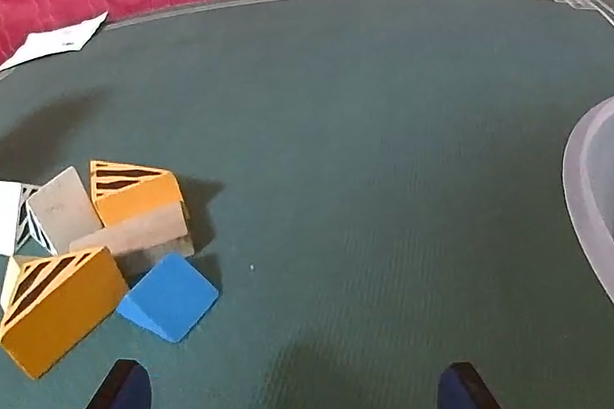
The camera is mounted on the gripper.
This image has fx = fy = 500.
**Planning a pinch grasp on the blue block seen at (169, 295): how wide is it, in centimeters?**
I'd estimate 3.2 cm.

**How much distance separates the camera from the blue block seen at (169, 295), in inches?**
7.5 in from the camera.

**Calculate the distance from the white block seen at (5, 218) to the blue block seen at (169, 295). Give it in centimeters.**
About 13.4 cm, straight-line.

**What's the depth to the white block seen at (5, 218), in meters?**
Its depth is about 0.252 m.

